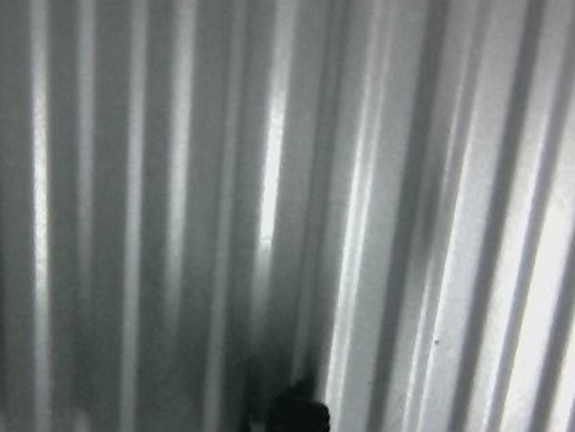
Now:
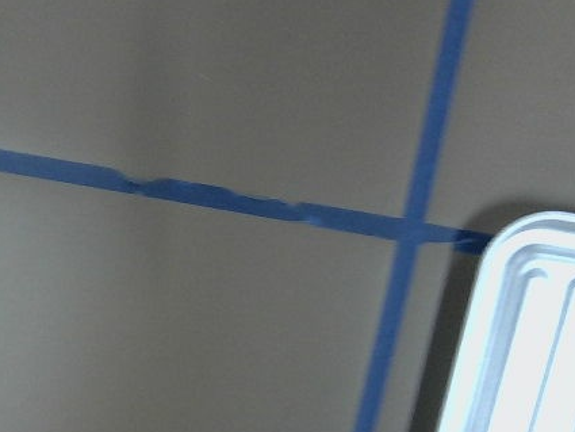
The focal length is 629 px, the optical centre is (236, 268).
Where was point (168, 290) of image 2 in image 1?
out of view
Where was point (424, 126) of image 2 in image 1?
out of view
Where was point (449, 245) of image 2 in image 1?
out of view
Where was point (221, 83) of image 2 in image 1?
out of view
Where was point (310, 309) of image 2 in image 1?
out of view
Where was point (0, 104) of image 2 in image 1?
out of view
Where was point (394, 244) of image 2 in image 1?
out of view
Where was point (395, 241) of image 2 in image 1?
out of view
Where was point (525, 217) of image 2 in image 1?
out of view
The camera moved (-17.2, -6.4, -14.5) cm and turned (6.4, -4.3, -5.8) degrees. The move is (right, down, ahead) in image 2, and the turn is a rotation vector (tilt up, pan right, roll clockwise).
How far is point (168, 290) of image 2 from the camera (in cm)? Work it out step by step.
In image 1: out of view, so can't triangulate
Depth ~ 29.3 cm
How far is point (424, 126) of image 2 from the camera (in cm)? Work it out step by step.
In image 1: out of view, so can't triangulate
Depth ~ 27.4 cm
